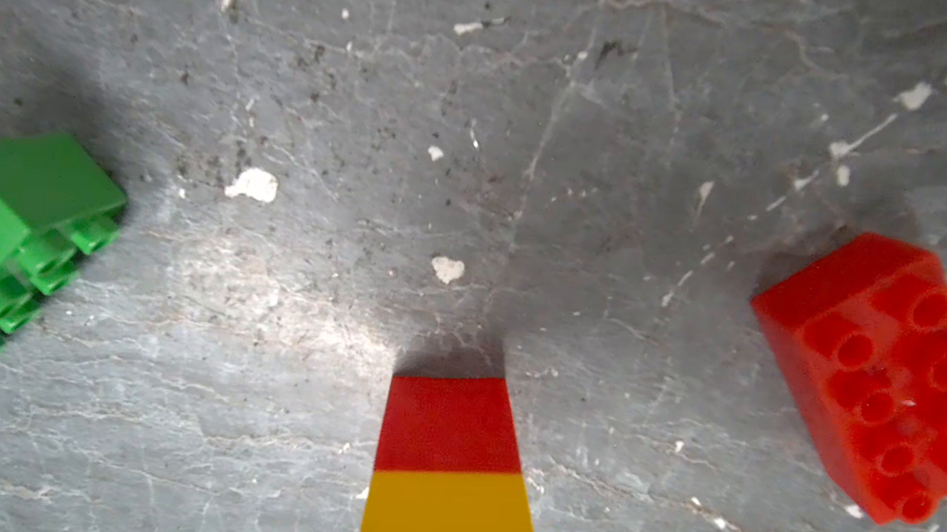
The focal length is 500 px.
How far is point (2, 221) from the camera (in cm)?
8.9
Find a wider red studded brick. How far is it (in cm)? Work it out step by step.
Position in the image: (858, 318)
Edge pixels: (832, 254), (942, 497)
Span in the image = √((942 − 832)² + (497 − 254)²) = 267 px
Real span ≈ 6.1 cm
Depth = focal length × real span / span in the image = 500 × 6.1 / 267 = 11.4 cm
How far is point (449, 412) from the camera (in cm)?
11.8
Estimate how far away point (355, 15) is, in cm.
10.3
